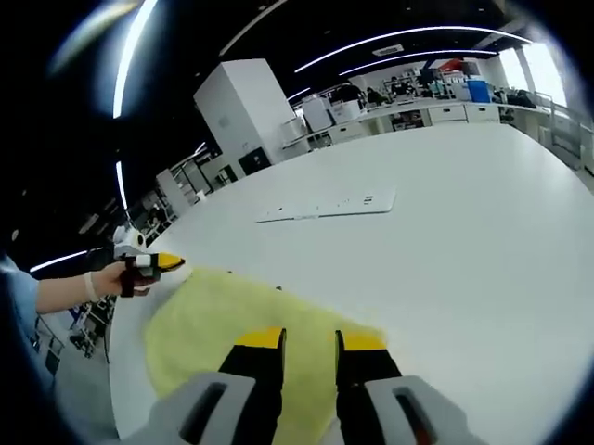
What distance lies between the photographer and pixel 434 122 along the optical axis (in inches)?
53.71

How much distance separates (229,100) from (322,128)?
147.8 centimetres

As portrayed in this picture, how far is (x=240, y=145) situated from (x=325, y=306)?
3008 millimetres

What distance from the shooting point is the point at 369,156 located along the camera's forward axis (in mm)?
475

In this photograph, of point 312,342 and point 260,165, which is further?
point 260,165

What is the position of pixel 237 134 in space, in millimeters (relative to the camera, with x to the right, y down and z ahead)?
(-1042, -1523, 2518)

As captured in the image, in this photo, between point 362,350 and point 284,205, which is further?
point 284,205

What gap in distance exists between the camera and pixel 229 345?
16.8cm

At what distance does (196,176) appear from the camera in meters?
4.79

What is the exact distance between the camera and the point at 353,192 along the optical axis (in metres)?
0.34

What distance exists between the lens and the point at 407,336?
4.54 inches

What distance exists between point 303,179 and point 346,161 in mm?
130

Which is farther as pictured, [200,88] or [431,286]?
[200,88]

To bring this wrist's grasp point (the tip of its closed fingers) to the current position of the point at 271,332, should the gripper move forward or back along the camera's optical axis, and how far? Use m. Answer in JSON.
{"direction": "back", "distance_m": 0.034}

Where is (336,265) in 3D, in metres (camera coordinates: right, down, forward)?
(0.033, 0.032, 0.212)

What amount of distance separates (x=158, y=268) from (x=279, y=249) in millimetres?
234

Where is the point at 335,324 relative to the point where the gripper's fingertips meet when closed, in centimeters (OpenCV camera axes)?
(1.2, 1.8, 2.1)

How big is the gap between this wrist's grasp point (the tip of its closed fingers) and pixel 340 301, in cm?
4.8

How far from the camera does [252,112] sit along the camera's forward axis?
7.369 feet

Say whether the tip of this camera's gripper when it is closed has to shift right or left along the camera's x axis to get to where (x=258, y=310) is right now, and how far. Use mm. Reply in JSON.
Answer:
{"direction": "left", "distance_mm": 63}

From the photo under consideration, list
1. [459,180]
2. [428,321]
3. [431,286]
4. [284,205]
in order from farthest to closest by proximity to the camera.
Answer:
[284,205], [459,180], [431,286], [428,321]

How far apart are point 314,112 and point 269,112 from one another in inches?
34.59

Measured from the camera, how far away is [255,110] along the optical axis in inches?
89.13

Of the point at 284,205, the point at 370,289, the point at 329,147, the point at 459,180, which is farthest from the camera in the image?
the point at 329,147

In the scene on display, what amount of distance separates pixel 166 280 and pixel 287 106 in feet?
10.19

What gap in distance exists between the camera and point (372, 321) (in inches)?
5.52

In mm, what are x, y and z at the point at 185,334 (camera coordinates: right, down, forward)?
(-163, 132, 202)
